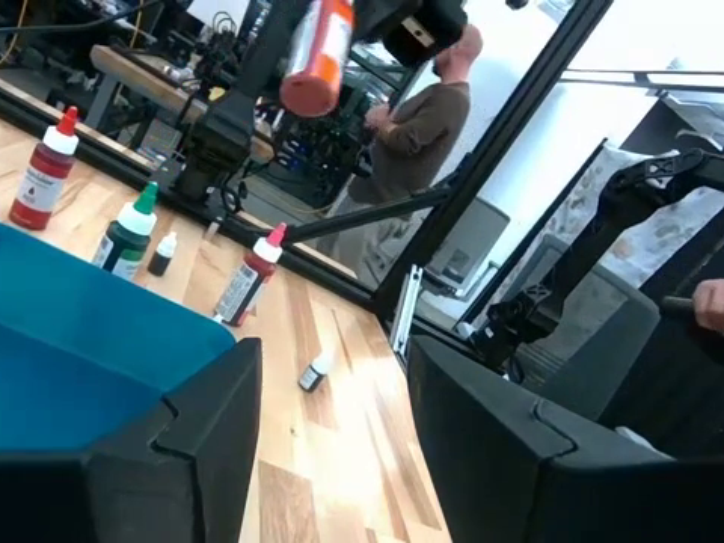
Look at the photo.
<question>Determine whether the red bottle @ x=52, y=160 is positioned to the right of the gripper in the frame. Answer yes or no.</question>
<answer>No</answer>
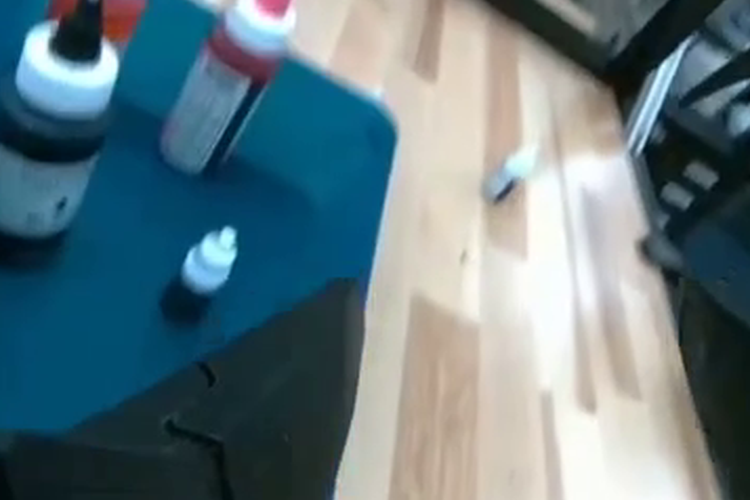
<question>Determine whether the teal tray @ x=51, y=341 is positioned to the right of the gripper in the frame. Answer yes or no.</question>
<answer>No</answer>
